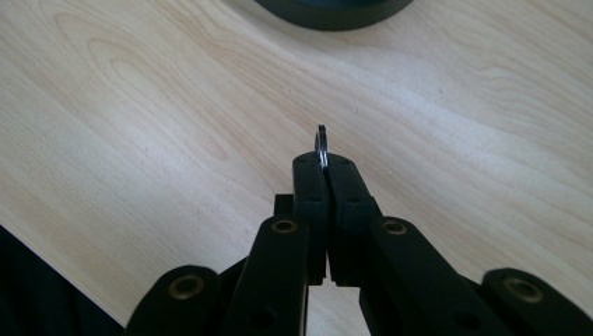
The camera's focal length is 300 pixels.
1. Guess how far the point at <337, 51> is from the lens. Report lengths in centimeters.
20
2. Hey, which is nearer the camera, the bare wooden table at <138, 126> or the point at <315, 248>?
point at <315, 248>
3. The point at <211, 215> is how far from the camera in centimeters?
20
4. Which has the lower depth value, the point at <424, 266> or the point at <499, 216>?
point at <424, 266>
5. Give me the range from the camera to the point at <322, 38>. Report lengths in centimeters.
20
